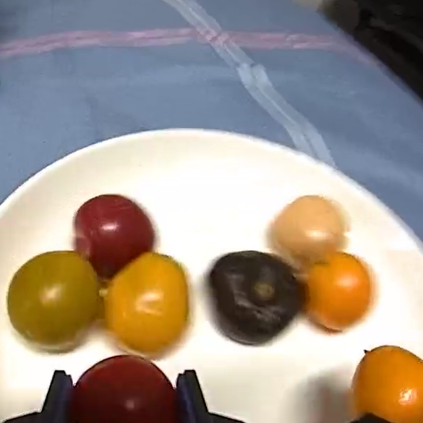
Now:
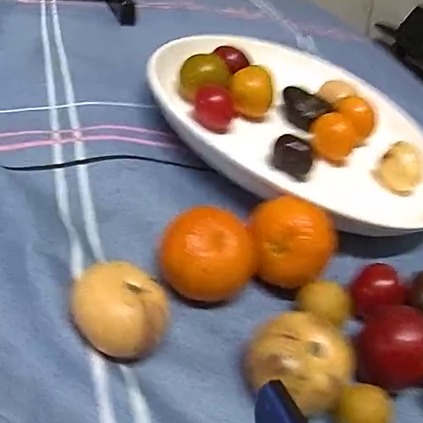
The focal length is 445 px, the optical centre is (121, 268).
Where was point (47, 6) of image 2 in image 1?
out of view
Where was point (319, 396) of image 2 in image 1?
out of view
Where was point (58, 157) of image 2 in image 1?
out of view
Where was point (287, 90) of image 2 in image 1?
[217, 269]
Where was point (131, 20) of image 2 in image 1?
out of view
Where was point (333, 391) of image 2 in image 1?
out of view
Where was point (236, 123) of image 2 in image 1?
hidden
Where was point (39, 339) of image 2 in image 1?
out of view
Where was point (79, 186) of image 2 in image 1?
out of view
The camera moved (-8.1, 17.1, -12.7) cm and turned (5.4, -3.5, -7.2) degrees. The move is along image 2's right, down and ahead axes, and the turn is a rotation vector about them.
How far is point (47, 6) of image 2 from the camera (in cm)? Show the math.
Match in image 1: out of view, so can't triangulate
Depth ≈ 46.2 cm
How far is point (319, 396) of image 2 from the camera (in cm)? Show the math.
Match in image 1: out of view, so can't triangulate
Depth ≈ 15.7 cm
